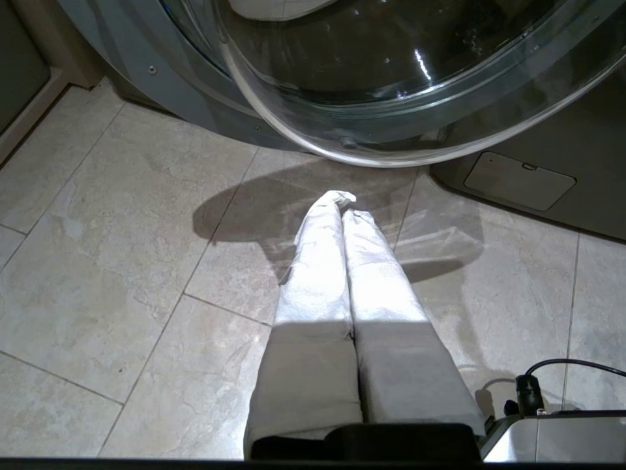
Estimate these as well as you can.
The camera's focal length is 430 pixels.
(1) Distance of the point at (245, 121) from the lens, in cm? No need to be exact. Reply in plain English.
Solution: The camera is separated from the point at (245, 121) by 45 centimetres.
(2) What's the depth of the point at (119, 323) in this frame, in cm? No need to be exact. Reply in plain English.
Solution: Seen from the camera, the point at (119, 323) lies at a depth of 75 centimetres.
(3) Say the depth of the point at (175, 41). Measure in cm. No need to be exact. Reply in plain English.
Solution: The distance from the camera to the point at (175, 41) is 36 centimetres.
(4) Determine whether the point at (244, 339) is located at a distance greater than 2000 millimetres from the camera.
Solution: no
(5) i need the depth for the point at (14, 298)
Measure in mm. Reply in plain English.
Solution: Measured from the camera, the point at (14, 298) is 772 millimetres away.
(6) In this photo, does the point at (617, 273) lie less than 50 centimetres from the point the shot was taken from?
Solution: no
